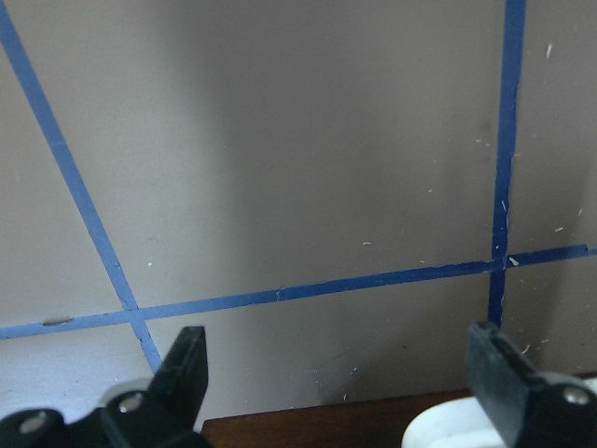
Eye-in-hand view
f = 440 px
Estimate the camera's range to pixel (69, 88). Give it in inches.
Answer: 8.8 inches
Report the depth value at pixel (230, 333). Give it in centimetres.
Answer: 30.1 centimetres
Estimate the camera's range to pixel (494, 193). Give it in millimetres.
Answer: 253 millimetres
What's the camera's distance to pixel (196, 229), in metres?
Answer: 0.262 metres
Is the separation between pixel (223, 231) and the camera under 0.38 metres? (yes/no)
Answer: yes
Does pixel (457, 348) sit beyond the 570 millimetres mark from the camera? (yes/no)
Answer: no
